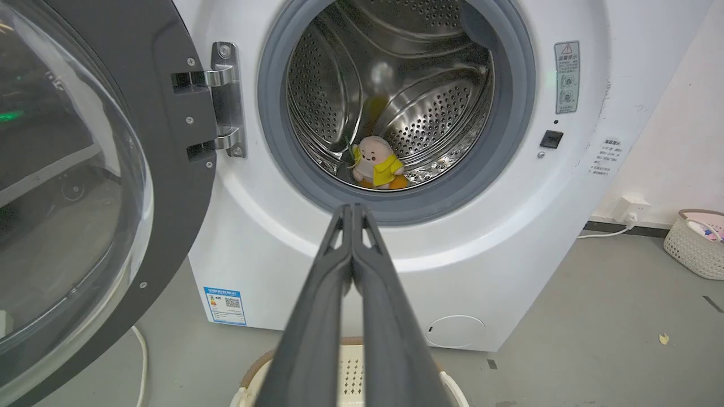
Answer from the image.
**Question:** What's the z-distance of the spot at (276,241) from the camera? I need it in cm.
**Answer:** 43.7 cm

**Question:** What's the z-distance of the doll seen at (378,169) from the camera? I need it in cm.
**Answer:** 58.0 cm

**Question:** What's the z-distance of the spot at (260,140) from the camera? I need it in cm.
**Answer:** 37.2 cm

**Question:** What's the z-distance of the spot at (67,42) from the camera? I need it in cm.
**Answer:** 19.1 cm

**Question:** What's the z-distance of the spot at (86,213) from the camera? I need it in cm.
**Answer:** 25.1 cm

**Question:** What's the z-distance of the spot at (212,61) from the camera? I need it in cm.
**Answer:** 31.8 cm

